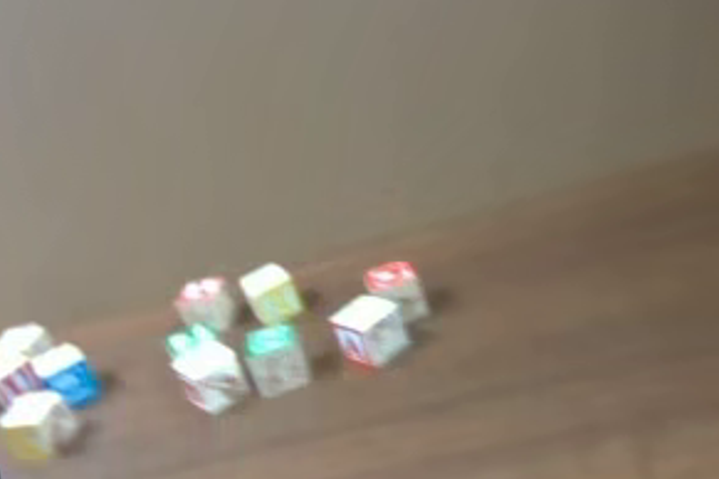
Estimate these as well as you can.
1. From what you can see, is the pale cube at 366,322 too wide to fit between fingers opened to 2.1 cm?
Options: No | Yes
Yes
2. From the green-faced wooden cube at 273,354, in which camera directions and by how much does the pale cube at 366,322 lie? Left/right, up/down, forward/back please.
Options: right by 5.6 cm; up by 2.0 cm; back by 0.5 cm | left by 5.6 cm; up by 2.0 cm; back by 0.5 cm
right by 5.6 cm; up by 2.0 cm; back by 0.5 cm
